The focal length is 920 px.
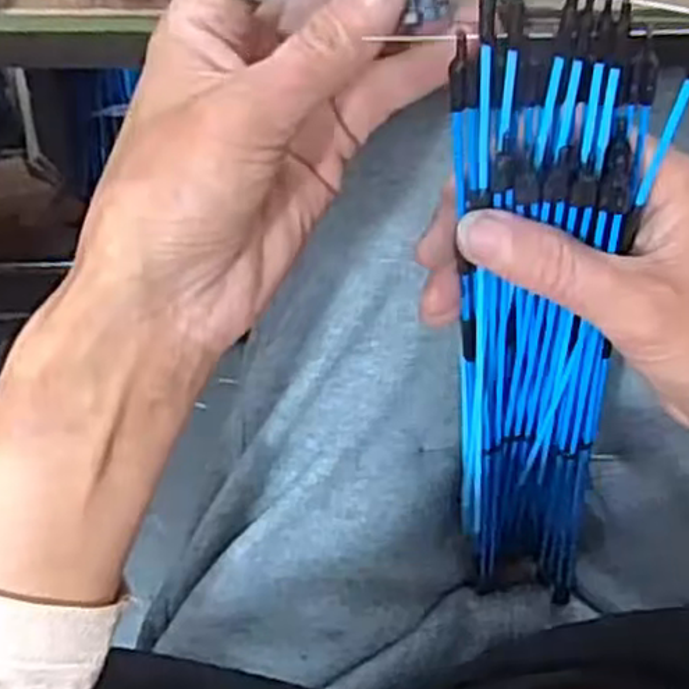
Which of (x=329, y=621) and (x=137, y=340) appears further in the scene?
(x=329, y=621)

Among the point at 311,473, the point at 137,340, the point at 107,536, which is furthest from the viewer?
the point at 311,473

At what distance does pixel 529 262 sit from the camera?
10.65 inches

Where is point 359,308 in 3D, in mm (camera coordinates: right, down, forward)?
(8, -15, 391)

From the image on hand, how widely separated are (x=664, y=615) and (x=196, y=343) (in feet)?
0.86

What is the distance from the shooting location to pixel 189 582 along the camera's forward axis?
427mm

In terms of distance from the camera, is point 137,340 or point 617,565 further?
point 617,565

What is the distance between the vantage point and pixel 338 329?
39.4 cm

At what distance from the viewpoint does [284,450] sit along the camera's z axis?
16.17 inches

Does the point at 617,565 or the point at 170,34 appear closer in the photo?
the point at 170,34

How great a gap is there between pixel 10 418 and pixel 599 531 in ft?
0.88

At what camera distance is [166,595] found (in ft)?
1.43

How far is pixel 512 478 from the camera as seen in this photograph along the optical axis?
0.38m

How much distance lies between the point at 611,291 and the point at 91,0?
21.0 centimetres

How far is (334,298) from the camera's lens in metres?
0.40

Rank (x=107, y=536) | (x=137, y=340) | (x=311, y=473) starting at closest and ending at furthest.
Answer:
(x=137, y=340) < (x=107, y=536) < (x=311, y=473)

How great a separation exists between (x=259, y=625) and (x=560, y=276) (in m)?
0.22

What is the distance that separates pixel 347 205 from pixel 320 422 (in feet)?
0.31

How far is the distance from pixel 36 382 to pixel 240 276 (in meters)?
0.06

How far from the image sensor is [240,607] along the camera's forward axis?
1.343 feet

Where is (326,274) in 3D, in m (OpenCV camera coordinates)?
(-0.006, -0.030, 0.400)

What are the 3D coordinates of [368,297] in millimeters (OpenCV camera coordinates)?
(12, -20, 390)

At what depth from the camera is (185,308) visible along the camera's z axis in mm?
275
